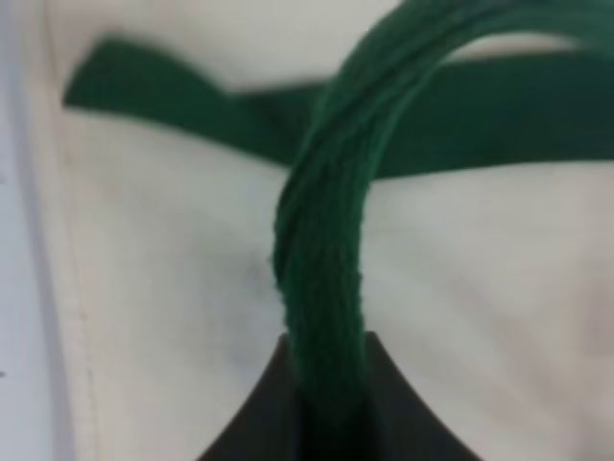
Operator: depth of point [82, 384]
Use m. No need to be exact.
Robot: Estimated at 0.27 m.
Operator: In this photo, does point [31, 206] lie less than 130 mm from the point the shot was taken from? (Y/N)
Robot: N
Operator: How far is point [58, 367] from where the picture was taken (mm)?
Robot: Estimated at 278 mm.
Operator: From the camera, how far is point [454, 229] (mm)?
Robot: Its depth is about 253 mm.
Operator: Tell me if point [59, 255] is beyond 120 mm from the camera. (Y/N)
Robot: Y
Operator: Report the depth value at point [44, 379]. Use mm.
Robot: About 283 mm.
